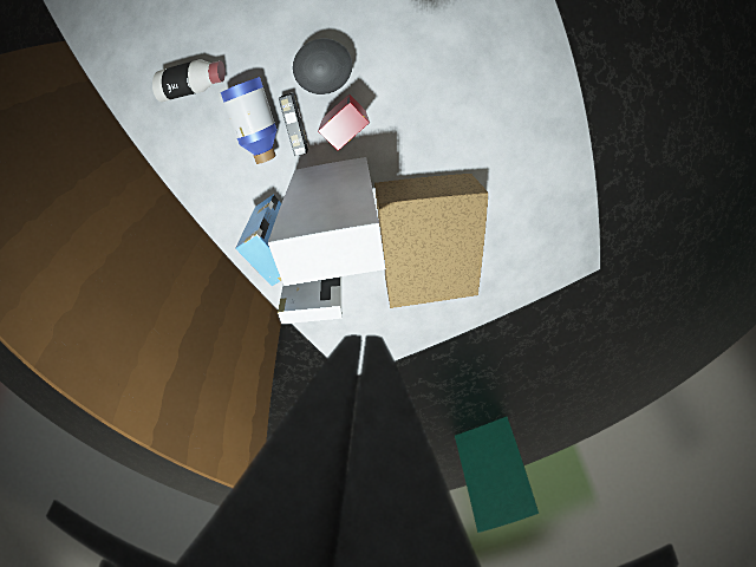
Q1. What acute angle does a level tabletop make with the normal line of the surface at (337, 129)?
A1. 90 degrees.

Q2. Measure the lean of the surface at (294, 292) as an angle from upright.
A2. 0 degrees.

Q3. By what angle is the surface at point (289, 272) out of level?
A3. 0 degrees.

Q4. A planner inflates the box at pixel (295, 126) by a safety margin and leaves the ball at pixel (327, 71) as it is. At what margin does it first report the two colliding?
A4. 1.9 centimetres.

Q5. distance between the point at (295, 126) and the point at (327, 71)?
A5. 10.0 centimetres.

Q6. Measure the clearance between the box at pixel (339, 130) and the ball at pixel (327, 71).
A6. 1.6 centimetres.

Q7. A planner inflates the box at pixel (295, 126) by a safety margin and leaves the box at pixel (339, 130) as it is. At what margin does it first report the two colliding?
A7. 2.9 centimetres.

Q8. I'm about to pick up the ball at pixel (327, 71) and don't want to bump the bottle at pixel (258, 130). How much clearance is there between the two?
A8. 4.5 centimetres.

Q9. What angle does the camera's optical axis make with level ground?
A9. 50 degrees.

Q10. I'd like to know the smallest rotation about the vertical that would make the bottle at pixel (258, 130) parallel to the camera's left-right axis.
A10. 78 degrees.

